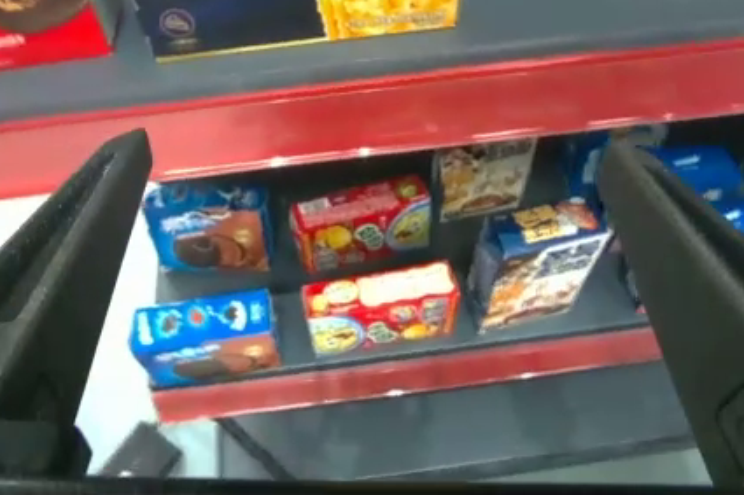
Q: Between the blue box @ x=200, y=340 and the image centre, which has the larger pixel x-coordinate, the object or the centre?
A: the centre
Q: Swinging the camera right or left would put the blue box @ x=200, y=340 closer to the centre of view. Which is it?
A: left
